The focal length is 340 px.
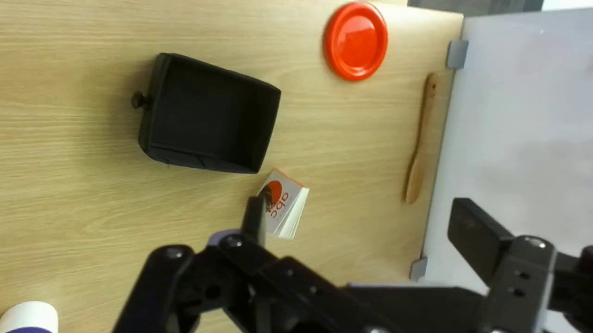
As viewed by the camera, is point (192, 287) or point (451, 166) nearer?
point (192, 287)

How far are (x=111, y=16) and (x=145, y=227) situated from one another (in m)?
0.298

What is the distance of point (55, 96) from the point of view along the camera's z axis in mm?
421

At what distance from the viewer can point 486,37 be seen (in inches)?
27.52

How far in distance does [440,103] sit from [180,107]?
0.561m

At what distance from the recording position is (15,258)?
0.451 m

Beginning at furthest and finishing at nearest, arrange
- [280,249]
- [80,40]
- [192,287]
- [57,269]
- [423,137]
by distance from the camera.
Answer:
[423,137] → [280,249] → [57,269] → [80,40] → [192,287]

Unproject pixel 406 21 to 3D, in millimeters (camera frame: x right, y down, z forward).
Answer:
(209, -280, 647)

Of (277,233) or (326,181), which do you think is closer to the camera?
(277,233)

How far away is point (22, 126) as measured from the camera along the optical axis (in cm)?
41.3

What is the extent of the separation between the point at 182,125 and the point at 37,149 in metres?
0.178

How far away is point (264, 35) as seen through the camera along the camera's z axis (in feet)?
1.712

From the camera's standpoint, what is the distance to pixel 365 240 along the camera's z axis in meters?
0.779

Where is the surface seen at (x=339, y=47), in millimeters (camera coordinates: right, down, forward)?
(73, -207, 583)

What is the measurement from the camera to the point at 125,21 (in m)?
0.432

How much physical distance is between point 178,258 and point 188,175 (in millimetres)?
447

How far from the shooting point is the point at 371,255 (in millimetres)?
806

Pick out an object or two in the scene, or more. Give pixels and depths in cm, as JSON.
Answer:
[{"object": "red plate", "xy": [357, 41], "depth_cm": 59.8}, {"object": "wooden stick", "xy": [421, 138], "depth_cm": 76.1}]
